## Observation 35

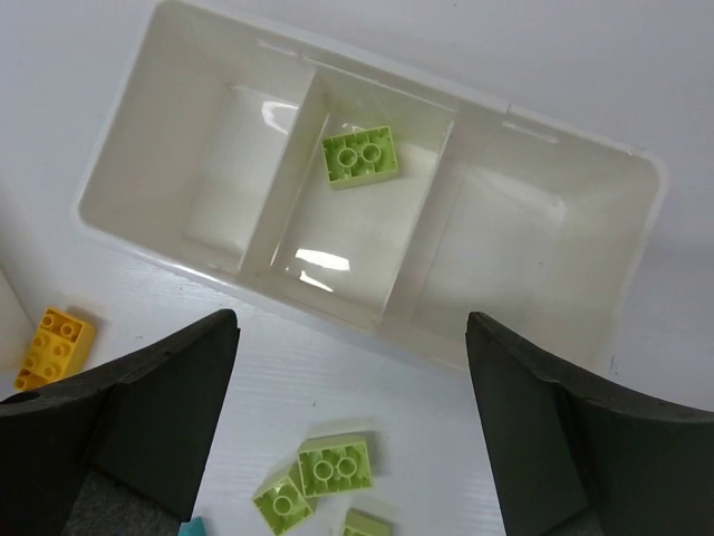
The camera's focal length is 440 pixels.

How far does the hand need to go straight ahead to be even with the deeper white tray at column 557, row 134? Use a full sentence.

Along the tool axis, the deeper white tray at column 557, row 134 sits beyond the tool tip by 4.7 in.

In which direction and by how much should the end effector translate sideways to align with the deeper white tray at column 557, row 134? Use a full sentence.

The lateral move that lines the hand up with the deeper white tray at column 557, row 134 is 4.2 in right.

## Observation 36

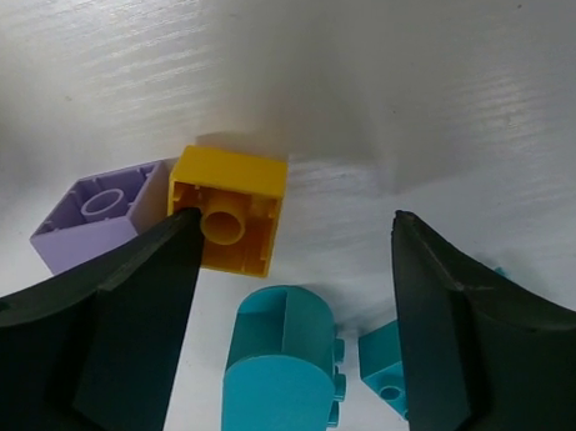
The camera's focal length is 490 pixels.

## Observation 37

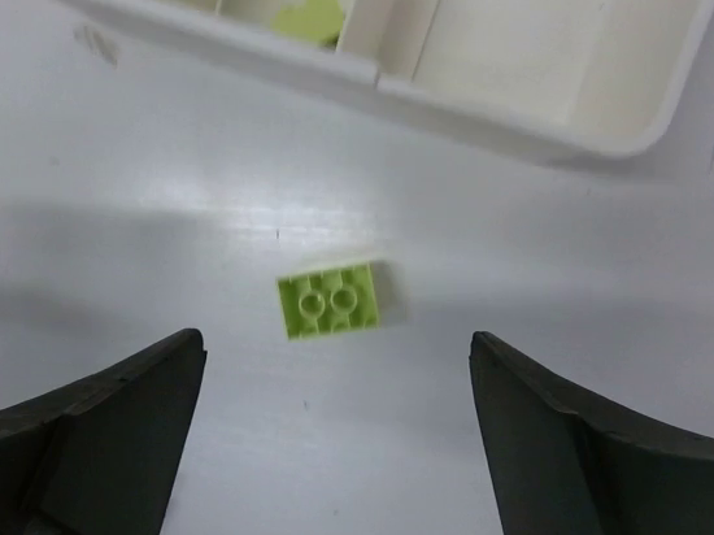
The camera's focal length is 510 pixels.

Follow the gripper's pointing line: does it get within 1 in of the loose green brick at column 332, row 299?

no

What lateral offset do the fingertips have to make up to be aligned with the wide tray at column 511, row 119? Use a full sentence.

To line the gripper up with the wide tray at column 511, row 119, it needs to move 2.2 in right.

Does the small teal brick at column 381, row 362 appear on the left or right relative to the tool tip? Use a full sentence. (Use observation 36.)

In the photo, the small teal brick at column 381, row 362 is found to the right of the gripper.

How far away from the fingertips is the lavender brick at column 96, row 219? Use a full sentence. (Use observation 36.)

The distance from the fingertips to the lavender brick at column 96, row 219 is 2.2 in.

